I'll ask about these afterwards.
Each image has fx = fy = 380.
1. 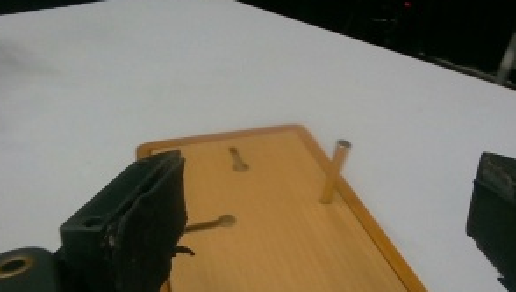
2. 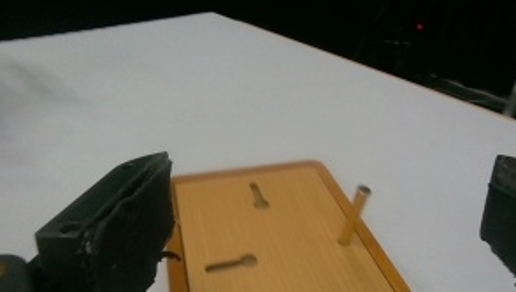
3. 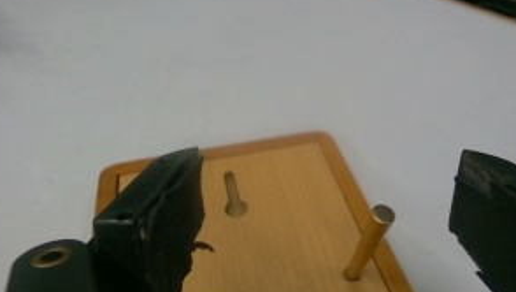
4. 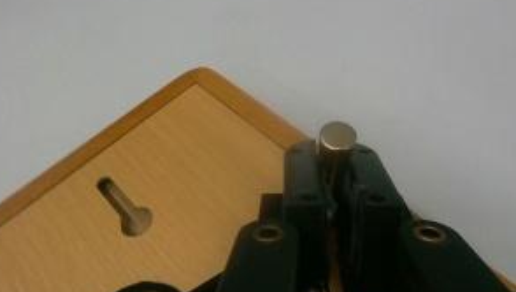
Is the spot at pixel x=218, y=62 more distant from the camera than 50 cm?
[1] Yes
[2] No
2

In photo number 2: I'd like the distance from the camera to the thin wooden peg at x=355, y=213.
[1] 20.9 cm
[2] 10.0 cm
1

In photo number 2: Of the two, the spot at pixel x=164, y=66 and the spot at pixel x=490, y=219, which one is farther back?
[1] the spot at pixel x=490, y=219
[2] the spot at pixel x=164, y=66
2

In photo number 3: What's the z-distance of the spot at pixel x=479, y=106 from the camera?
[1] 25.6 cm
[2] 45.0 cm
1

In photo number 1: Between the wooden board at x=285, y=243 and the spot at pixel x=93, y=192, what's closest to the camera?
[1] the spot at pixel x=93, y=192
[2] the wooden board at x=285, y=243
2

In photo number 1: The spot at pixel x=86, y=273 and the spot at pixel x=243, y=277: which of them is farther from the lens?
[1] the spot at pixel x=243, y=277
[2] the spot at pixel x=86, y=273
1

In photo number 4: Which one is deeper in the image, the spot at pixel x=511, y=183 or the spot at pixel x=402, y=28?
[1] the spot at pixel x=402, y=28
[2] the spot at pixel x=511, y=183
1

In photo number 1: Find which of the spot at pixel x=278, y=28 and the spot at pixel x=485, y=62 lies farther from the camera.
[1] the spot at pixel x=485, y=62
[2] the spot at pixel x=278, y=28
1

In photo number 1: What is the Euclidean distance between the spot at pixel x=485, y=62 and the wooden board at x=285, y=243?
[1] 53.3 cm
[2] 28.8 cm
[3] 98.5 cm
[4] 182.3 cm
4

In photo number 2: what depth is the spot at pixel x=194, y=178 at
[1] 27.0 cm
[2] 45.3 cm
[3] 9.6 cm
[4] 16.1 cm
1

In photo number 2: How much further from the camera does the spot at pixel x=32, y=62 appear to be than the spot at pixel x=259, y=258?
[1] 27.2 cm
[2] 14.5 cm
1

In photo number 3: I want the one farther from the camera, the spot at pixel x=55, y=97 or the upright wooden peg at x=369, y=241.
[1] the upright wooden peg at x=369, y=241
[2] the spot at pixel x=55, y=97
2

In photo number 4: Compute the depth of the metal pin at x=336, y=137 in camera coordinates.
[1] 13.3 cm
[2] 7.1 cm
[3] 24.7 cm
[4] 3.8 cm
2

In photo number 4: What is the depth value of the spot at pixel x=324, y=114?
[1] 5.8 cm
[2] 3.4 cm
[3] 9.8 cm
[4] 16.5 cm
4

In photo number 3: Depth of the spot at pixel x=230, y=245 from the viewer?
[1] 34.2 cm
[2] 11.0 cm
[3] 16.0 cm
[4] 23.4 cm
3

